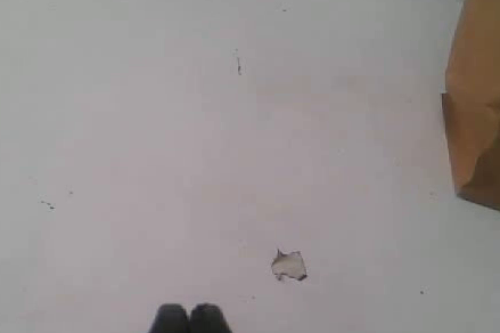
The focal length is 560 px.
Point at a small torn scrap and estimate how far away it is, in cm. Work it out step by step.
Location: (288, 266)
Opposite edges: (271, 265), (304, 265)
Span in pixels = 304 - 271 = 33 px
True span ≈ 2.0 cm
Distance = focal length * true span / span in pixels = 560 * 2.0 / 33 = 33.9 cm
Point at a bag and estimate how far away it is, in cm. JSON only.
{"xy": [496, 98], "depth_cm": 36.1}
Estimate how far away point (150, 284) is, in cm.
29.1
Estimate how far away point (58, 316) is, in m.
0.27
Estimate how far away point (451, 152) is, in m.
0.42
